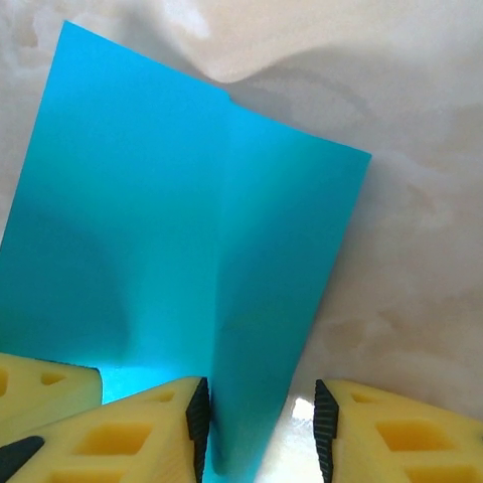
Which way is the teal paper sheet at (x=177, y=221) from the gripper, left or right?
Left.
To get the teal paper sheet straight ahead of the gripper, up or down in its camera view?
Up.
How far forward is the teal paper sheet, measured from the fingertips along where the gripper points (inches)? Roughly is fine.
Approximately 1 in.
